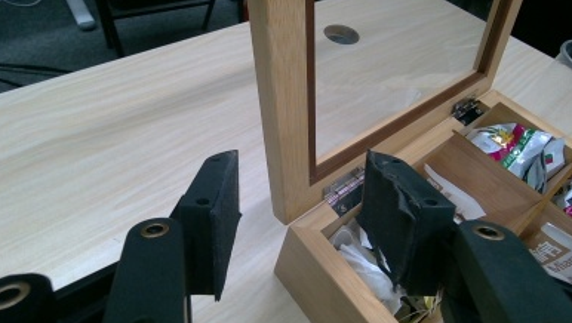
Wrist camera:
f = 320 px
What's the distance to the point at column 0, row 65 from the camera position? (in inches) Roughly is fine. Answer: 46 inches, roughly.
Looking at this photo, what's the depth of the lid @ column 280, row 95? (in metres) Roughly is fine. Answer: Around 0.13 metres.
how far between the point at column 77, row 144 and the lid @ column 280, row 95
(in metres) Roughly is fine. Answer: I'd say 0.23 metres.
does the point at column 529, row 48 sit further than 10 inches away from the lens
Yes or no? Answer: Yes.
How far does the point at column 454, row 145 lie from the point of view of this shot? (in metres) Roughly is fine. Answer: It's about 0.24 metres away.
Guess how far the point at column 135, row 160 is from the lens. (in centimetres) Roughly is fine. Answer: Looks like 27 centimetres.
